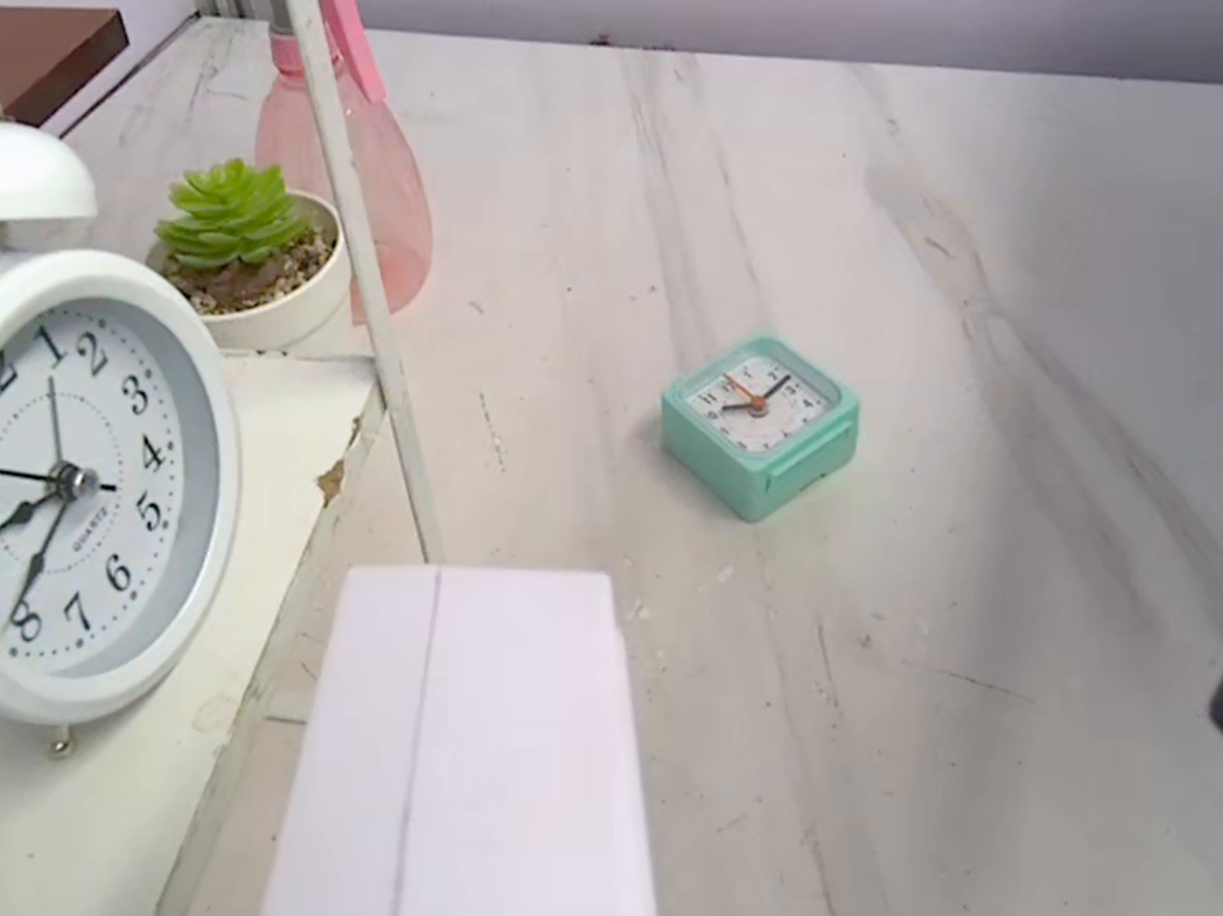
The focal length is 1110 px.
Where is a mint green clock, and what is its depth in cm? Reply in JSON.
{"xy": [755, 419], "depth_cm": 46.0}
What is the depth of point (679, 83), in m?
0.714
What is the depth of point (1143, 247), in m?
0.541
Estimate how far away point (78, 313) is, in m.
0.210
